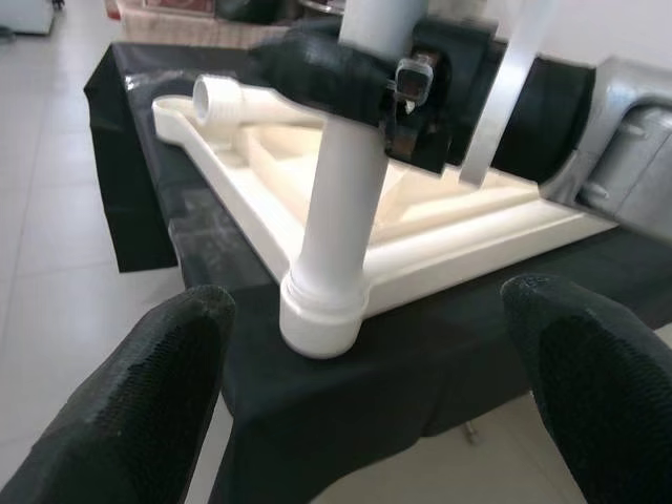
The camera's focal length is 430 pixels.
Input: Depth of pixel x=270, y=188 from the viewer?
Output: 412 mm
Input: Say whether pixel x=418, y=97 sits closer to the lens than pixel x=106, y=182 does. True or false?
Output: true
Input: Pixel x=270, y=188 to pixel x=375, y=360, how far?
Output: 208 mm
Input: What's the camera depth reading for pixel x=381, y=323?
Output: 297 mm
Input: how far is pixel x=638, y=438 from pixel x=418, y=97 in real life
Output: 124 mm
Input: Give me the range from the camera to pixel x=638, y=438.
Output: 61 mm
